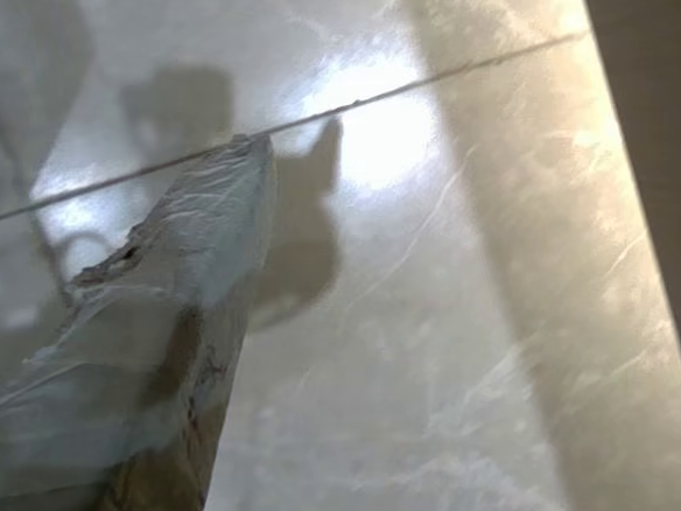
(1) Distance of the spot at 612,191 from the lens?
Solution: 69.6 centimeters
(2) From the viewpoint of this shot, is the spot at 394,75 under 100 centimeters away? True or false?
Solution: true
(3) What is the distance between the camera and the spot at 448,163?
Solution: 67.4 centimeters
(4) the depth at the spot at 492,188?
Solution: 68.2 centimeters
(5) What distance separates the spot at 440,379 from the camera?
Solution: 71.0 centimeters
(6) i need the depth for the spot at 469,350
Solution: 70.7 centimeters
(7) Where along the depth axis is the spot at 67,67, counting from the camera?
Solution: 63.3 centimeters
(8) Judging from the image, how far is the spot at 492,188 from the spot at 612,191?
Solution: 12.4 centimeters
